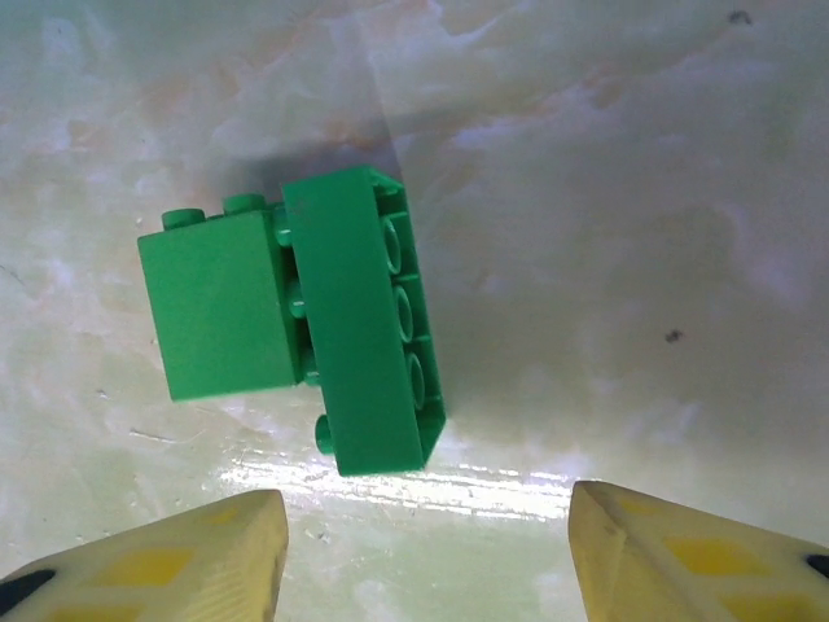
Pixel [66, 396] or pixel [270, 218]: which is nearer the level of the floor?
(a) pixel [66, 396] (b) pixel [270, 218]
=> (a) pixel [66, 396]
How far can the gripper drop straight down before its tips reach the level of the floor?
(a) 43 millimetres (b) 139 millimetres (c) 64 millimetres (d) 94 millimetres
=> (a) 43 millimetres
